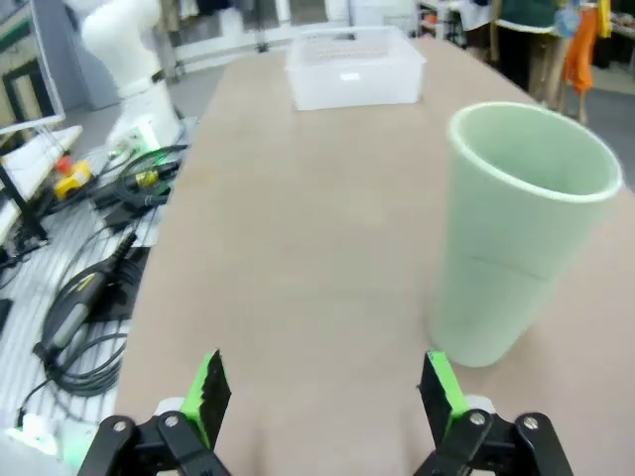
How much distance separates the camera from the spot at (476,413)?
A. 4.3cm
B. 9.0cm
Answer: B
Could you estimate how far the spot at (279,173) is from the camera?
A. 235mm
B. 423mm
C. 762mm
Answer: B
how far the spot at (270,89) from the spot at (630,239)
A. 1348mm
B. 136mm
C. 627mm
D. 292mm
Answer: C
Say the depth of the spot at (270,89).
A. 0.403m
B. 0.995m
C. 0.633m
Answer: C
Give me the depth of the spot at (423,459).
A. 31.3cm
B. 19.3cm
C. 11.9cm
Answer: B
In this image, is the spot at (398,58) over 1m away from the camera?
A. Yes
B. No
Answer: B
